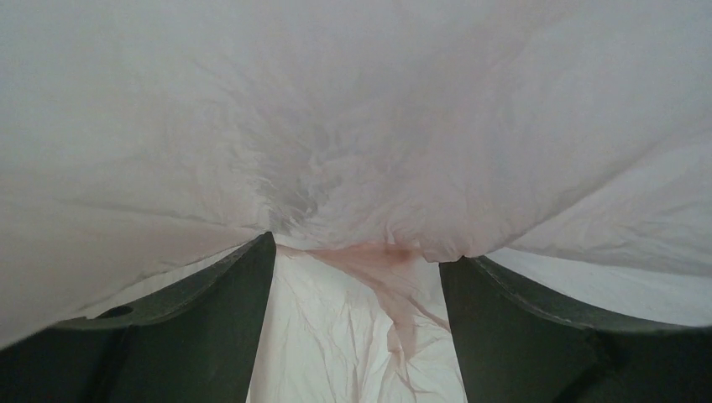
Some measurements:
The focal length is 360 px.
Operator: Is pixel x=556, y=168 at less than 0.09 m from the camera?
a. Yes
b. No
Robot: b.
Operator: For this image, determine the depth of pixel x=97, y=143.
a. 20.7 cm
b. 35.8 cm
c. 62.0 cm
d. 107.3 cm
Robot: a.
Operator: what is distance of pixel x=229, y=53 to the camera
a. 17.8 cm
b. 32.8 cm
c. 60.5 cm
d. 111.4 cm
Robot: a.
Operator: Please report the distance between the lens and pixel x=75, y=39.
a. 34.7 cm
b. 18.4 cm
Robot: b.
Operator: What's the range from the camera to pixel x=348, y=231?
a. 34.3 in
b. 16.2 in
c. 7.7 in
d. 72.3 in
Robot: c.
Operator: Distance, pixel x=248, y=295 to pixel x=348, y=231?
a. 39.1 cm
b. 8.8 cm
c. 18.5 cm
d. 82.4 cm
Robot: b.
